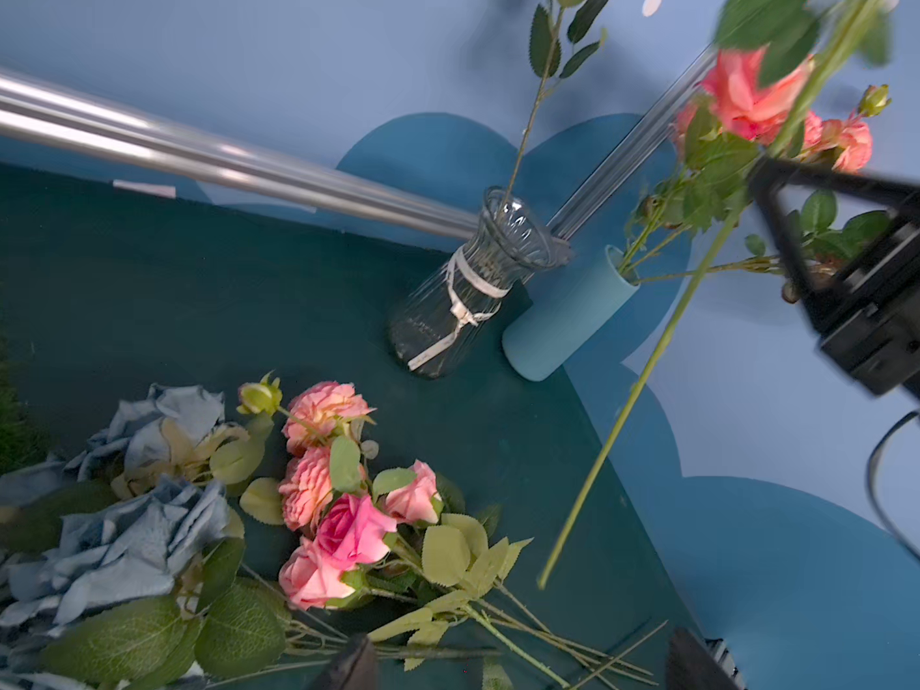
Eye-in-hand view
Determine whether the pink rosebud @ (353,528) is narrower than 2.6 centimetres. True or false?
Answer:
False
which of the pink carnation @ (331,400) and the pink rosebud @ (353,528) does the camera see from farther away
Answer:
pink carnation
